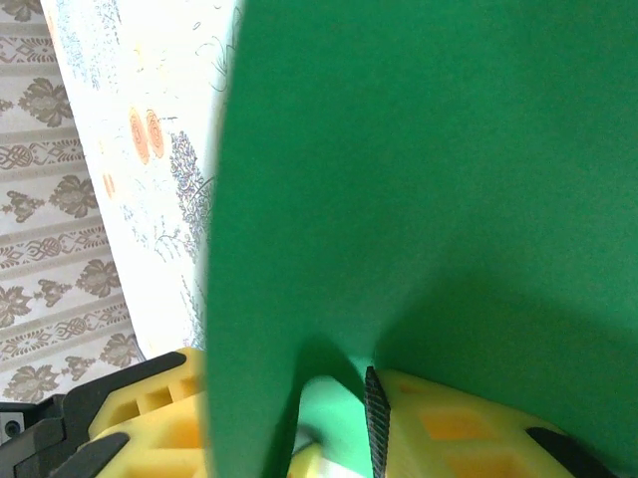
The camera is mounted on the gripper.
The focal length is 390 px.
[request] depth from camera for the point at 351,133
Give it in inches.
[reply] 3.0 in
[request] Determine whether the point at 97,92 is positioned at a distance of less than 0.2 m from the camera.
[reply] no
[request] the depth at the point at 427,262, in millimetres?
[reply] 75 mm
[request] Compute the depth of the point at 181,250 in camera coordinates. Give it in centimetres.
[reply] 23.1 cm
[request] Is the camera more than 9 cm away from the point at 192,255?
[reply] yes
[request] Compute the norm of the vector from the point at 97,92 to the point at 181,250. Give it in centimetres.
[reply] 19.0 cm
